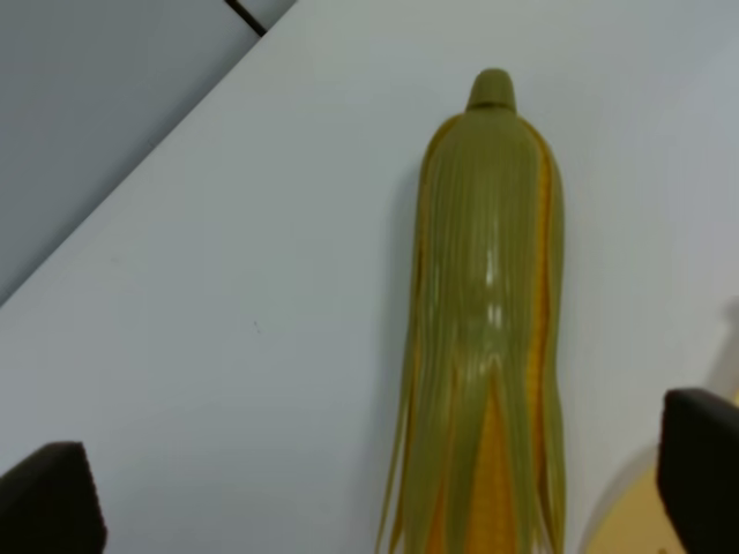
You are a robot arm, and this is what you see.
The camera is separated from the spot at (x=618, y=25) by 26 cm.
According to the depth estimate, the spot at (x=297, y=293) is 29 cm from the camera.
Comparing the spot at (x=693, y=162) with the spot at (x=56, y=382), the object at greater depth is the spot at (x=56, y=382).
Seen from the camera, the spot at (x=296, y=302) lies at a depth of 28 cm.
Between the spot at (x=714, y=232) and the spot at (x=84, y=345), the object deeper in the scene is the spot at (x=84, y=345).
